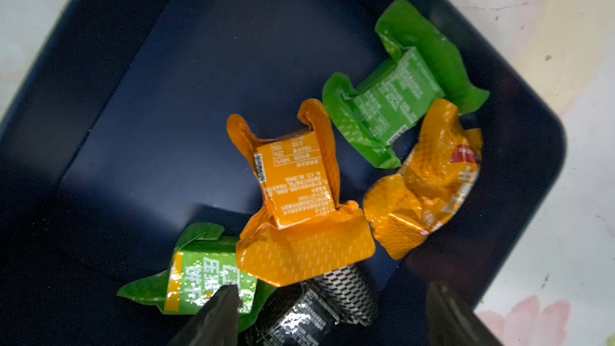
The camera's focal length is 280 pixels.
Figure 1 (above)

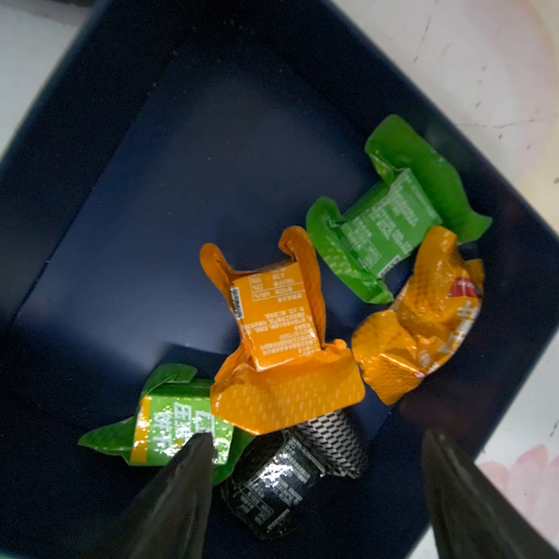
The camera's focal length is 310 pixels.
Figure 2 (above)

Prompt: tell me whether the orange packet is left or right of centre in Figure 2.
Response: right

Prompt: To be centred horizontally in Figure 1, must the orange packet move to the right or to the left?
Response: left

